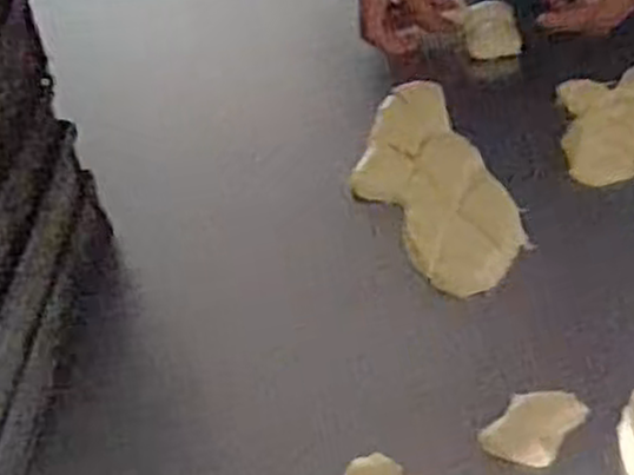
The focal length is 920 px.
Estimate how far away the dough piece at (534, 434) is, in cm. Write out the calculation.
Edge pixels: (566, 391), (503, 460)
Real size ≈ 5.5 cm
Size in the image = √((566 − 503)² + (460 − 391)²) = 93 px
Distance from the camera = focal length × real size ÷ size in the image = 920 × 5.5 ÷ 93 = 54.4 cm
